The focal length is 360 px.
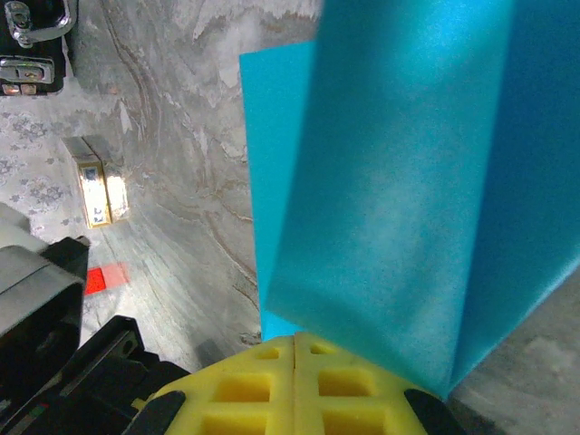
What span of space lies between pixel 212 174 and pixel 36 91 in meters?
0.283

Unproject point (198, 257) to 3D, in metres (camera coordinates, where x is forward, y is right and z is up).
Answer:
(0.154, -0.040, -0.017)

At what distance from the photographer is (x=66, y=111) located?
396 millimetres

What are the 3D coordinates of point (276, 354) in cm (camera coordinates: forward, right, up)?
(8.0, -0.3, -3.1)

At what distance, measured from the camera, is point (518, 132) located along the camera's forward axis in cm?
4.5

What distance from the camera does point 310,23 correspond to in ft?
0.231

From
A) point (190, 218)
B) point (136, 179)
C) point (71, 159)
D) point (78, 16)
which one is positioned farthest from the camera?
point (71, 159)

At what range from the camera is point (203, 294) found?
0.521ft

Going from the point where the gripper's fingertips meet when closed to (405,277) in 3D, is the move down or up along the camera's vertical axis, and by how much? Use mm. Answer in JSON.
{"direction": "up", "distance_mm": 25}

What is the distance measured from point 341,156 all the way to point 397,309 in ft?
0.102

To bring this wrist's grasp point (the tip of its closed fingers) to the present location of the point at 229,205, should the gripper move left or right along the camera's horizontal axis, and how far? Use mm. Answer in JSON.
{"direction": "left", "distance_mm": 21}

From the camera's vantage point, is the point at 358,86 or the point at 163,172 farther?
the point at 163,172

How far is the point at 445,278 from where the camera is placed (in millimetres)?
57

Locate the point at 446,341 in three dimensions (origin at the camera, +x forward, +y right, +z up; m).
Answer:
(0.059, 0.026, -0.021)

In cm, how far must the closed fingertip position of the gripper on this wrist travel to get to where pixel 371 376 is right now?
2.8

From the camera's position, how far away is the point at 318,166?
0.247 feet

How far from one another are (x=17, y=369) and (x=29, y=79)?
265mm

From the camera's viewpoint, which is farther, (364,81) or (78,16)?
(78,16)

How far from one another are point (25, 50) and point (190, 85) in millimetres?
224

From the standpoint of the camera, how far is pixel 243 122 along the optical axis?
0.099 metres

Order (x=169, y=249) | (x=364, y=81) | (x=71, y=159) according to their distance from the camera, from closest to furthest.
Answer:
(x=364, y=81), (x=169, y=249), (x=71, y=159)

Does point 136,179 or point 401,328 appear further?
point 136,179

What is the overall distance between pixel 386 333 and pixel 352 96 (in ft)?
0.149

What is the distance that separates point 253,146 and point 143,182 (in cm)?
12.8

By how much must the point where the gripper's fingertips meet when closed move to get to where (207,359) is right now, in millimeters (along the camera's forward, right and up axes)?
(82, -43, -35)

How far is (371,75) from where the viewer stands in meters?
0.060

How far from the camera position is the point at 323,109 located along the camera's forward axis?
0.232ft
